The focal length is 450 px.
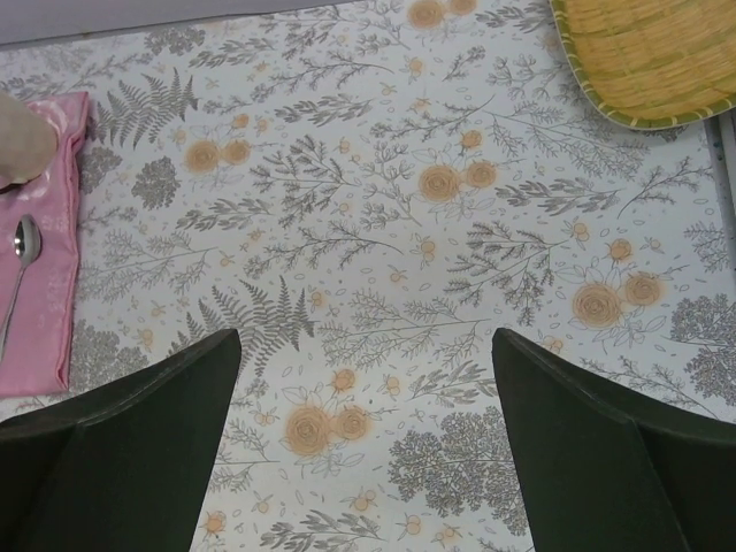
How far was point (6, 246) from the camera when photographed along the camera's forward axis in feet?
1.645

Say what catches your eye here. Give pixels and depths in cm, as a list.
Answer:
- yellow woven tray [643, 56]: 42.8 cm

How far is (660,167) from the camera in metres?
0.410

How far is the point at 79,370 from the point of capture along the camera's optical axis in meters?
0.463

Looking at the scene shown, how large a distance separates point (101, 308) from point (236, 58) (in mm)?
320

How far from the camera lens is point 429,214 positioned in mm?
438

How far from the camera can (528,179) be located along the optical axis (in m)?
0.429

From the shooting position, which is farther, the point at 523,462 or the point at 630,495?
the point at 523,462

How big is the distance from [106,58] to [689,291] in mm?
688

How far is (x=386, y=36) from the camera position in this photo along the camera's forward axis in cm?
49.3

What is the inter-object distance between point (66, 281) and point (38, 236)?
0.066 m

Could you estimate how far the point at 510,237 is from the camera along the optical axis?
1.374 ft

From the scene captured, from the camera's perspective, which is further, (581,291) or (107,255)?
(107,255)

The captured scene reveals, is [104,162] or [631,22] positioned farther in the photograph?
[104,162]

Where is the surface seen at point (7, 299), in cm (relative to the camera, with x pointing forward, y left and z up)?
(49.2, 39.8, -2.0)

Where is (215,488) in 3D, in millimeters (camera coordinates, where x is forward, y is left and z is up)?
(412, 140, -190)

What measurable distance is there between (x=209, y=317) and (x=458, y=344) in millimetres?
244

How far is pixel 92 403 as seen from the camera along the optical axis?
85 mm
